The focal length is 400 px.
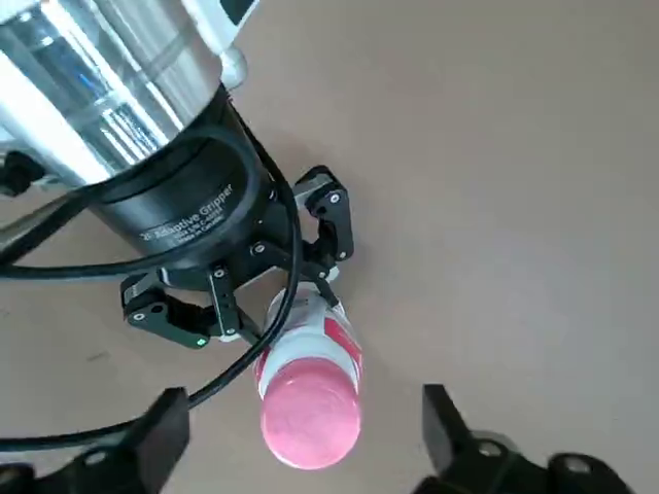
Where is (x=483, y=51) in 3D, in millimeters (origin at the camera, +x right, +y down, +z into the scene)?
(131, -169, 339)

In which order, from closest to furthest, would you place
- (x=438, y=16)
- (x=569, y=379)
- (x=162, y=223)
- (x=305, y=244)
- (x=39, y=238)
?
(x=39, y=238) → (x=162, y=223) → (x=305, y=244) → (x=438, y=16) → (x=569, y=379)

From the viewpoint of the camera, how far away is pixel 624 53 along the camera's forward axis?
34.1 cm

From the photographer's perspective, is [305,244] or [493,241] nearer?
[305,244]

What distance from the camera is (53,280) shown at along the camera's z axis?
0.137 metres

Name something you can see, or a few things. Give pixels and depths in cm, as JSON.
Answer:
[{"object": "pink cap", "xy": [311, 417], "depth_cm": 15.5}]

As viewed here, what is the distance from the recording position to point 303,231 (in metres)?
0.330

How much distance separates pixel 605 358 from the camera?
1.175ft

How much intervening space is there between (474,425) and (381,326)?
126mm

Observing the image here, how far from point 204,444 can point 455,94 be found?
381 mm

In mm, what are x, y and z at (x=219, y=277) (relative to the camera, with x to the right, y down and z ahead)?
(-60, 16, 217)

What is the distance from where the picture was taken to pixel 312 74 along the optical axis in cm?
33.8

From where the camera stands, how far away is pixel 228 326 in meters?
0.235

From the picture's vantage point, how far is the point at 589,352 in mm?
358

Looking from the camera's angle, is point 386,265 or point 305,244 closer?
point 305,244

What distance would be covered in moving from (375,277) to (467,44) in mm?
215

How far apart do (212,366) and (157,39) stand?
29.3 centimetres

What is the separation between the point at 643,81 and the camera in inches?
13.51
